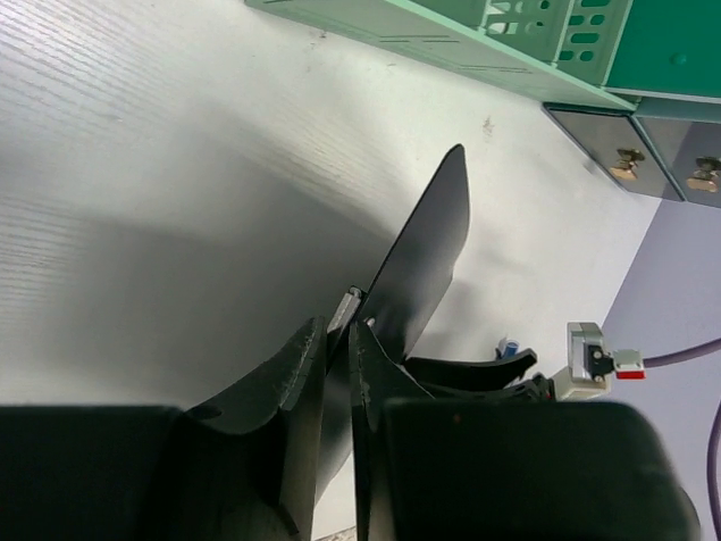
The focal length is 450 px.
Give me the range from the camera to the sheet seen at 422,254. (Unit: meters) Round it.
About 0.17 m.
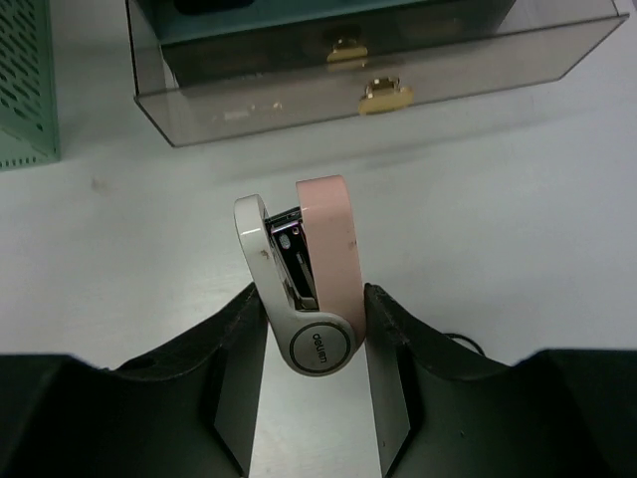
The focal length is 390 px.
Give me the range from the camera to the off-white desk seen at 498,209. (Unit: meters) Round it.
About 0.39 m.
